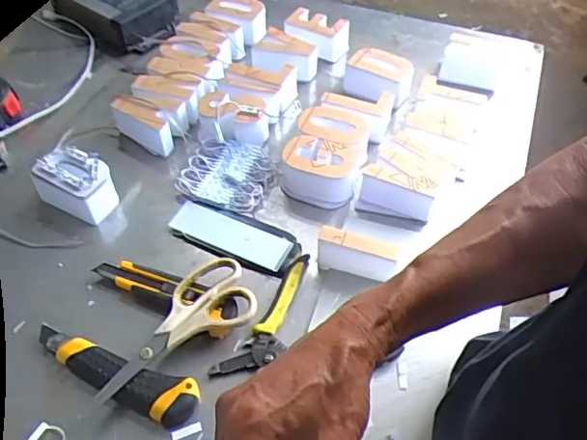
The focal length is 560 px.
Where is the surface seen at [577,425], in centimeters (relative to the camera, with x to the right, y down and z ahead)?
(12.9, 9.3, 25.4)

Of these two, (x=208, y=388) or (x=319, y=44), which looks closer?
(x=208, y=388)

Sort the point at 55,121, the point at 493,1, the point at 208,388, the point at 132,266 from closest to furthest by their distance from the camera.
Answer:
the point at 208,388, the point at 132,266, the point at 55,121, the point at 493,1

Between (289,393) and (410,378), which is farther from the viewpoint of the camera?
(410,378)

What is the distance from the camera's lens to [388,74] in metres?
0.739

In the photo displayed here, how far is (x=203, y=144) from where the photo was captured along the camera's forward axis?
68.5 centimetres

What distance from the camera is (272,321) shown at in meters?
0.529

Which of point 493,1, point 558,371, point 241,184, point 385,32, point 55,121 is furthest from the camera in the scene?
point 493,1

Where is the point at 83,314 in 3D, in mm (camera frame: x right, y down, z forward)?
(-204, 91, 543)

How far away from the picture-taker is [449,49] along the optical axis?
0.774m

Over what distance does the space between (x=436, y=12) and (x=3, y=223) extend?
2358 millimetres

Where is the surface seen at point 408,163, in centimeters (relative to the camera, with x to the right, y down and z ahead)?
(13.0, -6.3, 62.8)

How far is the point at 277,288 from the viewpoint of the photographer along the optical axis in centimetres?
57.5

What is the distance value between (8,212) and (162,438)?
33.0 centimetres

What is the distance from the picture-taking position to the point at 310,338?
1.062 feet

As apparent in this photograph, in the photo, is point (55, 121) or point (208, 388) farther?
point (55, 121)

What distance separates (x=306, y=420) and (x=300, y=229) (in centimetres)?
33.9

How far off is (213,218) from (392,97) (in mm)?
284

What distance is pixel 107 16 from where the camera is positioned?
0.812 metres

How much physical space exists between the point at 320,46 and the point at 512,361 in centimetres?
58.5

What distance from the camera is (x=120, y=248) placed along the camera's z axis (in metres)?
0.604

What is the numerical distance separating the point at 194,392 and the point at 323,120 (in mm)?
350

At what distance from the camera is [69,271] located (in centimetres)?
57.8
